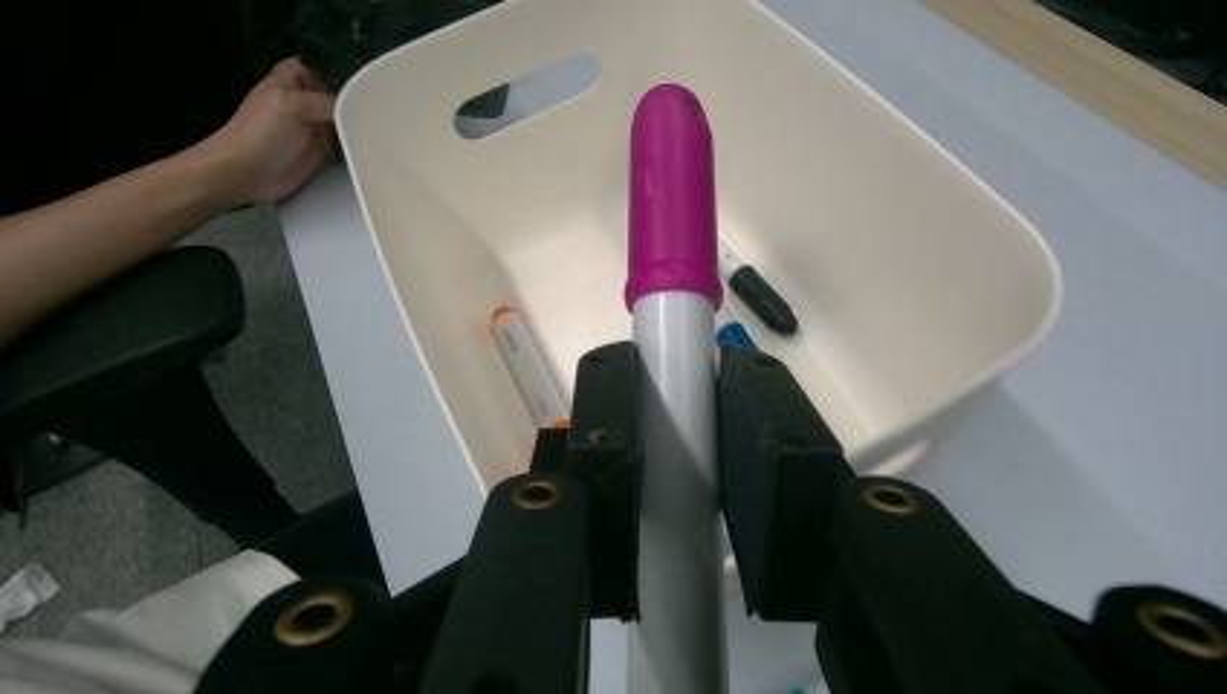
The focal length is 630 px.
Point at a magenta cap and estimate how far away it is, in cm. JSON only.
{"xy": [672, 186], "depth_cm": 12.8}
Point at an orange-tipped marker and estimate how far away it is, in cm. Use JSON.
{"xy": [525, 360], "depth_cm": 34.1}
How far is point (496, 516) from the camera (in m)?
0.066
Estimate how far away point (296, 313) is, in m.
1.326
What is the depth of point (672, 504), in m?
0.092
